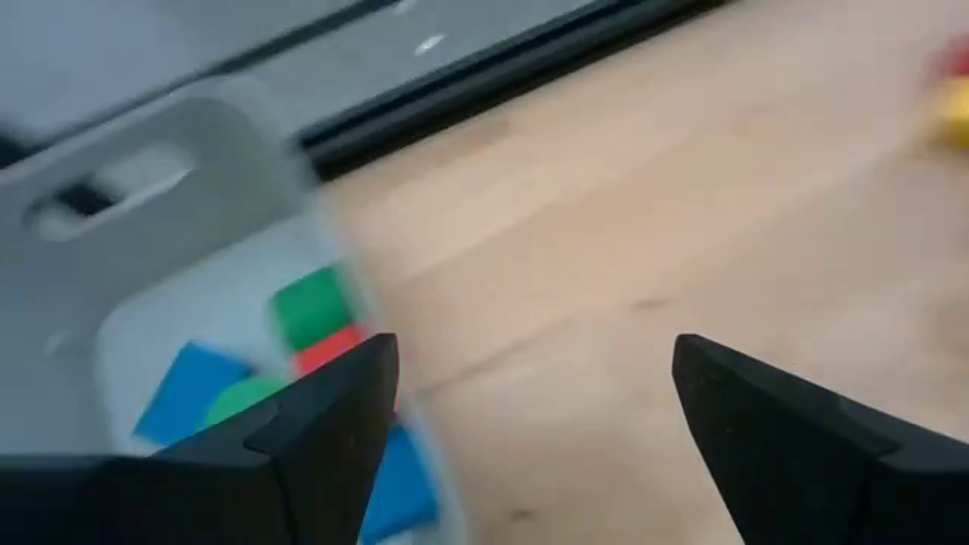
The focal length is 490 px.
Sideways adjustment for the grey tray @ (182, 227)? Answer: left: 143 mm
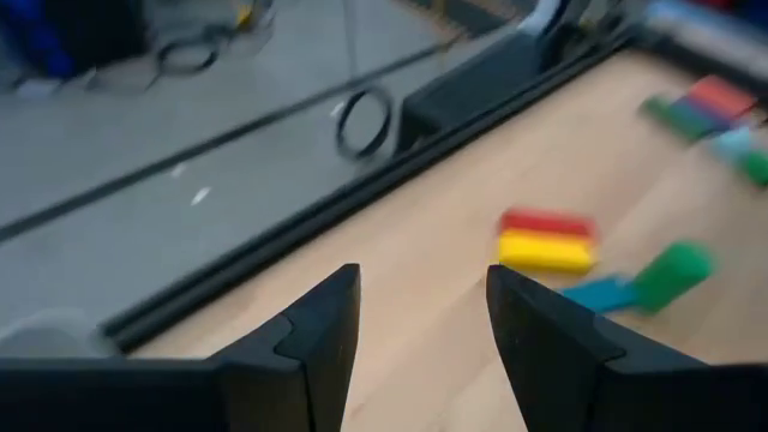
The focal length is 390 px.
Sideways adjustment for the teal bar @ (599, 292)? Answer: right: 152 mm
